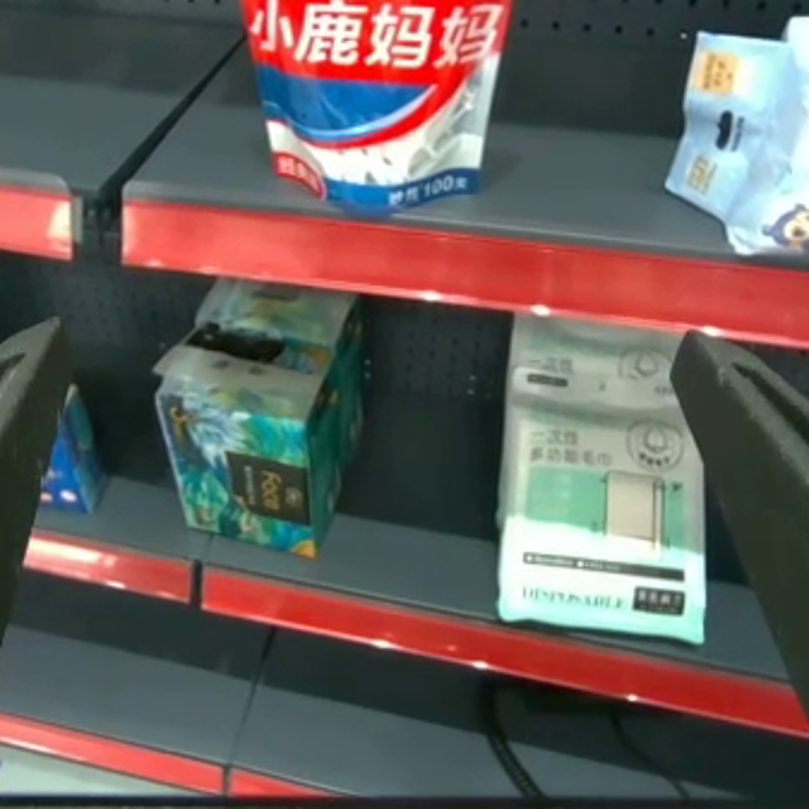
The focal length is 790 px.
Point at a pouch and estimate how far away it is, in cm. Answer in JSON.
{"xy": [378, 66], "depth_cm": 40.4}
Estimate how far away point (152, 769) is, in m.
0.933
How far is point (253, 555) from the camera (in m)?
0.714
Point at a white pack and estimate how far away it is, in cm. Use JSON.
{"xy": [603, 510], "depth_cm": 67.7}
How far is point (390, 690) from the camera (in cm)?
96.9
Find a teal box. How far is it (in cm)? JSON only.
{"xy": [260, 414], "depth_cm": 60.8}
